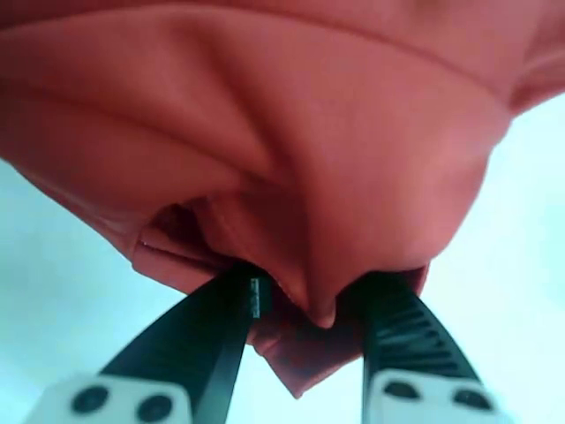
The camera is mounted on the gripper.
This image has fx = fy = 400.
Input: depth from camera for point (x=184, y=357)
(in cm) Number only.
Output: 8.8
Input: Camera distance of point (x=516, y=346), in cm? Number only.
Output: 15.9
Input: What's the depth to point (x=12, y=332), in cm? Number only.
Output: 16.8
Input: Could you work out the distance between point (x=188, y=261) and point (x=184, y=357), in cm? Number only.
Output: 5.4
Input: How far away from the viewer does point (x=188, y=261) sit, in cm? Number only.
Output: 13.8
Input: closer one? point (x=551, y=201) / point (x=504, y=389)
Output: point (x=551, y=201)
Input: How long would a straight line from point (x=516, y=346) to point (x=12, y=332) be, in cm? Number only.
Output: 20.7
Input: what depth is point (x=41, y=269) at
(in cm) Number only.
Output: 15.1
